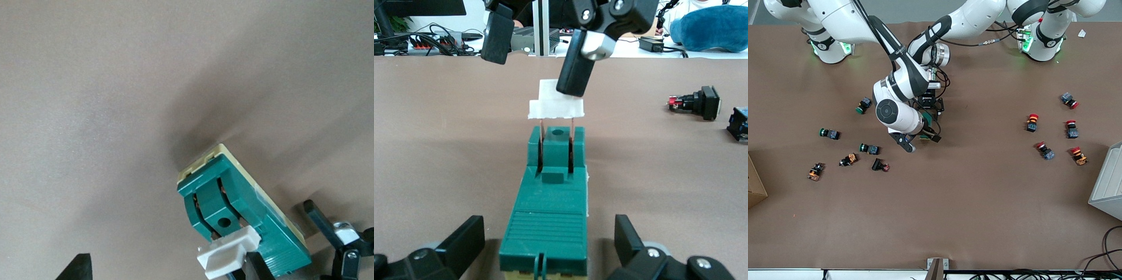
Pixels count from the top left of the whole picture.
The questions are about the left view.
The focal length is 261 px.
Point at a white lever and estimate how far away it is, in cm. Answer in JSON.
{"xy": [227, 252], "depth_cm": 15.4}
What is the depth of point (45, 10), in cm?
16.1
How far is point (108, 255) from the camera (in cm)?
26.0
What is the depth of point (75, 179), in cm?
22.0
